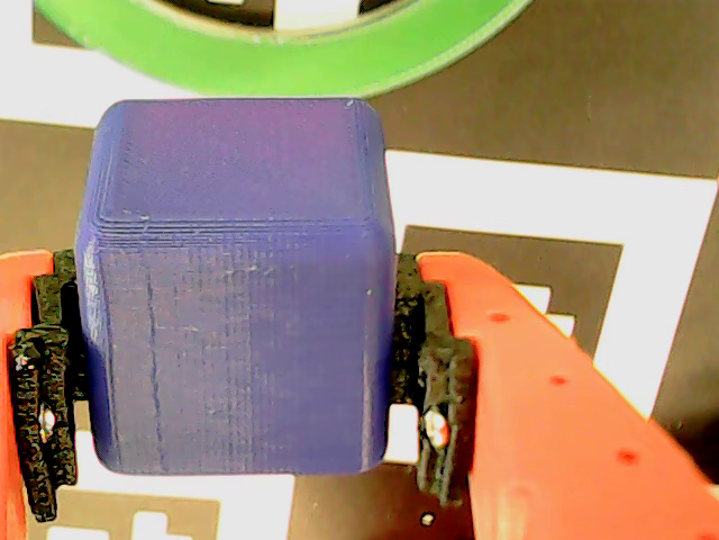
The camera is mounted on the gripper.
Work out how far the point at <643, 81> is from the camera's viewpoint.
=> 10.6 cm
In three-dimensional space, how far apart are the point at <551, 89> and the point at <558, 28>?
=> 0.9 cm
Determine the distance from the point at <588, 71> to the point at <643, 81>.
=> 0.9 cm
Find the depth of the point at <551, 89>.
=> 10.6 cm
What depth would a depth sensor at the camera report for the point at <569, 38>?
=> 10.4 cm
distance from the point at <649, 109> to the point at <569, 38>?
=> 1.7 cm
I'd like the distance from the camera to the point at <649, 109>.
=> 10.8 cm
Range to the point at <588, 71>?
=> 10.6 cm
